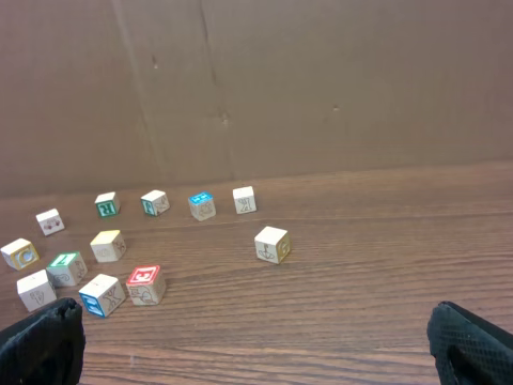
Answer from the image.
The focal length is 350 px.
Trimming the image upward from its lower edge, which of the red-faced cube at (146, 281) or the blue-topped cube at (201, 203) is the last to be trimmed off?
the blue-topped cube
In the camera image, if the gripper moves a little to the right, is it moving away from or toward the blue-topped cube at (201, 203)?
away from
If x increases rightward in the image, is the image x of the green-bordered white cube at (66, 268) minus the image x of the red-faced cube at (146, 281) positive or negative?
negative
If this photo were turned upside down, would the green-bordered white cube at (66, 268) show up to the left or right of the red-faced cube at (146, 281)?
right
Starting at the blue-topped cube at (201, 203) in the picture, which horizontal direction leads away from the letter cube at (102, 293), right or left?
right
